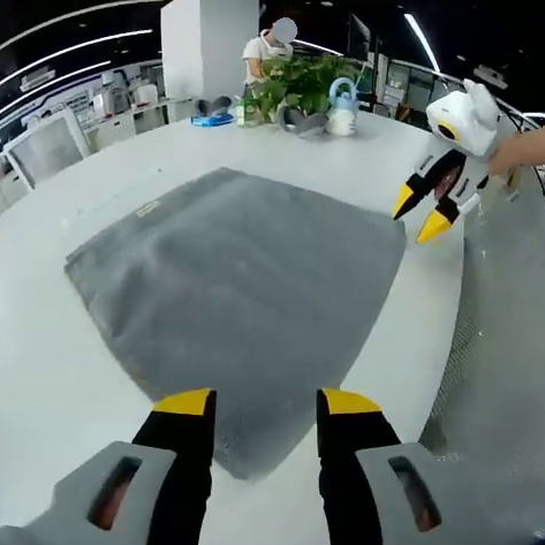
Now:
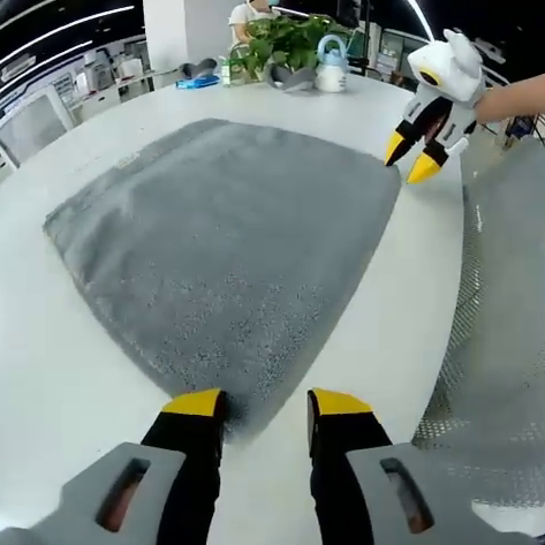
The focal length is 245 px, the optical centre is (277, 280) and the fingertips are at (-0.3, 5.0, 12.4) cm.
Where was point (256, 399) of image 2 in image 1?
[269, 446]
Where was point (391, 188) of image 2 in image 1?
[397, 248]
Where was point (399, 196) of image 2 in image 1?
[404, 257]
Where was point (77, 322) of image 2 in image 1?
[102, 368]
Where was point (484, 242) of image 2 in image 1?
[480, 295]
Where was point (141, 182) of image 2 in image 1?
[163, 236]
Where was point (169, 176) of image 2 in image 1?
[190, 233]
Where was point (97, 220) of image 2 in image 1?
[122, 274]
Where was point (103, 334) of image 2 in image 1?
[130, 384]
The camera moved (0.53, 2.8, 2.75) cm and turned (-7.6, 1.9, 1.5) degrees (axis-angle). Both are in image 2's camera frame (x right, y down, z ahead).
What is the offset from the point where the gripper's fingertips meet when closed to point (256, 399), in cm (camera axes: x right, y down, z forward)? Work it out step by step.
In image 1: (269, 446)
Lens distortion: too large to triangulate
Depth by eye ≈ 12.4 cm
Right of the camera ≈ -1.2 cm
Down from the camera ≈ 6.6 cm
From the fingertips = (right, down, depth) - fingertips = (-1.2, 6.6, 12.4) - (-0.3, 5.0, 12.4) = (-0.9, 1.6, 0.0) cm
If I closed now, would that point be between the fingertips? maybe
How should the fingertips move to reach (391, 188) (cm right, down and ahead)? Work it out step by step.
In image 1: (397, 248)
Lens distortion: too large to triangulate
Depth by eye ≈ 25.1 cm
Right of the camera ≈ 13.4 cm
Down from the camera ≈ -10.8 cm
From the fingertips = (right, down, depth) - fingertips = (13.4, -10.8, 25.1) - (-0.3, 5.0, 12.4) = (13.7, -15.8, 12.7) cm
If I closed now, would that point be between the fingertips? no
